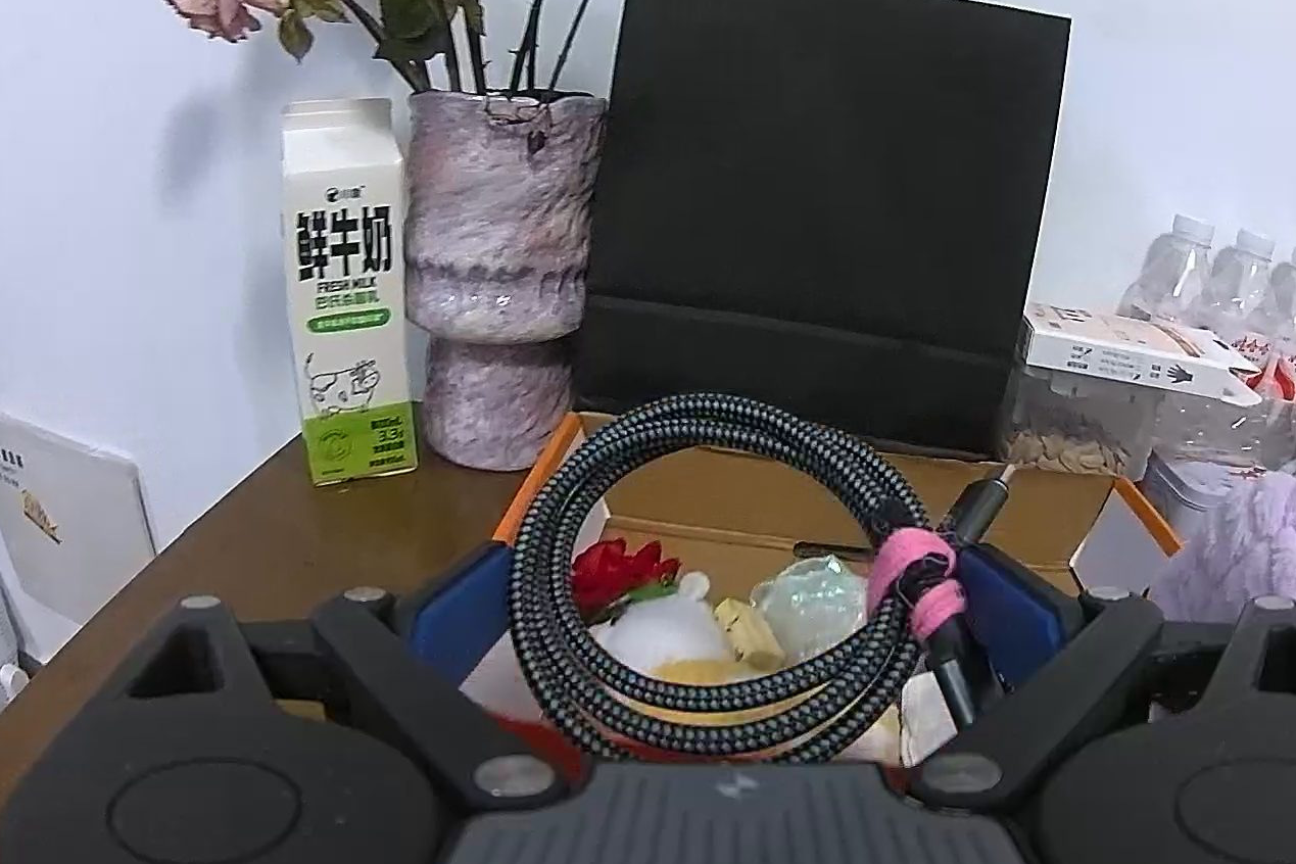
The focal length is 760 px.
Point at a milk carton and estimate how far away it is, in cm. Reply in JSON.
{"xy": [343, 166], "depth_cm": 38.2}
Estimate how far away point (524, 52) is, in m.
0.386
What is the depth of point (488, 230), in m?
0.415
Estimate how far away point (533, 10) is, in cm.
36.6
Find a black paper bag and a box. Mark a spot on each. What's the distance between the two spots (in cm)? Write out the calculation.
Black paper bag: pixel (825, 162), depth ≈ 41.2 cm
Box: pixel (1092, 379), depth ≈ 42.2 cm
Gap in the image plane ≈ 20.3 cm
Depth gap = 42.2 − 41.2 = 1.0 cm
Total distance = √(gap in the image plane² + depth gap²) = √(20.3² + 1.0²) = 20.3 cm
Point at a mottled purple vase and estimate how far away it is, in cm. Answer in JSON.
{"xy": [501, 176], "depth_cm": 40.7}
